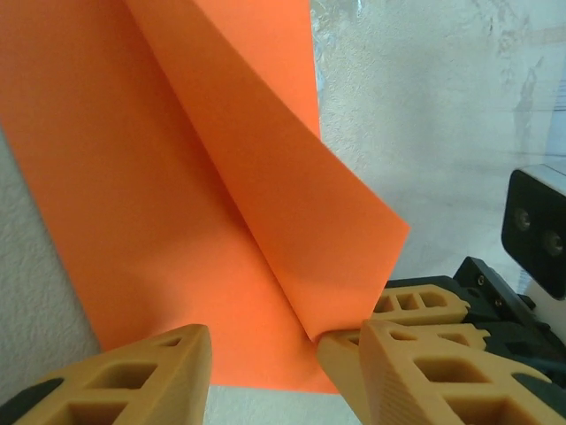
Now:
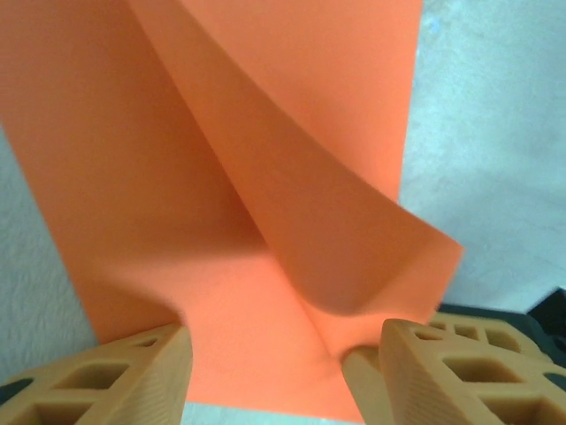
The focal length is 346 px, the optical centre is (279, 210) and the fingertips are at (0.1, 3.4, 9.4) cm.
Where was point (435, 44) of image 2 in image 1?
[334, 52]
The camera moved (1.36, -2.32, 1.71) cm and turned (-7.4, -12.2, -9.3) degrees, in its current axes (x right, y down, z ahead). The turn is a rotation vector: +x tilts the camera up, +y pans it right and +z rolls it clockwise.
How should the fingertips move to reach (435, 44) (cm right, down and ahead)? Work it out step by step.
In image 1: (334, 52)
Lens distortion: small
With the camera's turn undone = (334, 52) rotated by (7.4, 12.2, 9.3) degrees = (454, 0)
Parallax in y = 0 - 44 = -44 px
Pixels from centre = 0 - 210 = -210 px
Depth = (focal length · move down - pixels from centre · move ahead) / parallax = (346 · (-2.32) - (-210) · 1.71) / (-44) = (-802.72 - (-359.1)) / (-44) = -443.62 / (-44) = 10.1 cm
Right of the camera = (x - centre x) · depth / focal length = (435 - 279) · 10.1 / 346 = 4.6 cm
Down from the camera = (y - centre y) · depth / focal length = (44 - 210) · 10.1 / 346 = -4.8 cm
From the fingertips = (right, down, depth) - fingertips = (4.6, -4.8, 10.1) - (0.1, 3.4, 9.4) = (4.5, -8.2, 0.7) cm
Would closing now pinch that exact spot? no
